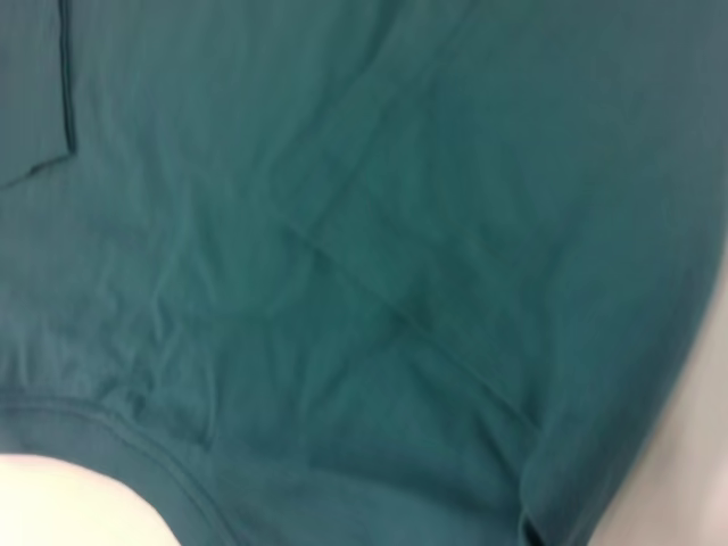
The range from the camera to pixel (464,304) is 0.233 meters.
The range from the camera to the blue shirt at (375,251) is 0.253 meters.
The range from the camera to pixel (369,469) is 0.241 meters.
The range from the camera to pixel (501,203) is 0.232 meters.
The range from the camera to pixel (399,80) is 0.258 meters.
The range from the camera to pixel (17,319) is 0.345 meters.
